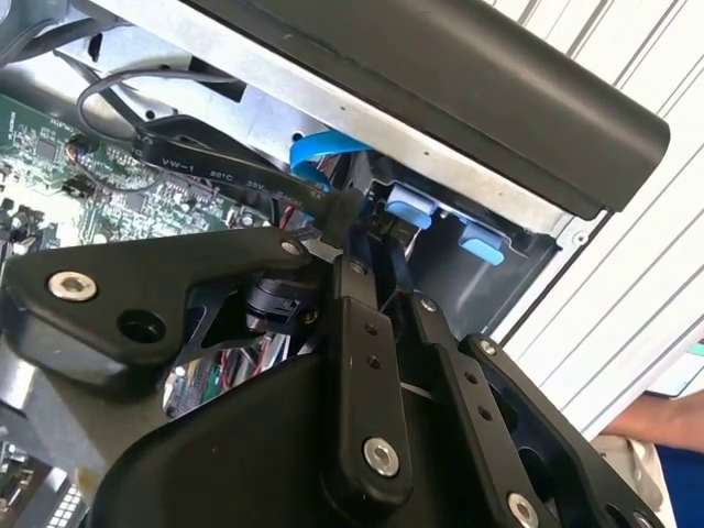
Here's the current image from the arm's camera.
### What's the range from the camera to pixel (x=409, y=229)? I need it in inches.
approximately 6.2 inches

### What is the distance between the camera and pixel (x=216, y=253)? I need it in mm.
approximately 93 millimeters

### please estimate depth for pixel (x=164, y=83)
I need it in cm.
approximately 18.3 centimeters

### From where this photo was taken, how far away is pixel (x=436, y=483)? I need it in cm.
approximately 7.3 centimeters

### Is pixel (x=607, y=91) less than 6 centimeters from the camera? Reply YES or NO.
NO

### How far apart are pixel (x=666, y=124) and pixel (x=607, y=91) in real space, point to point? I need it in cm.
approximately 2.3 centimeters

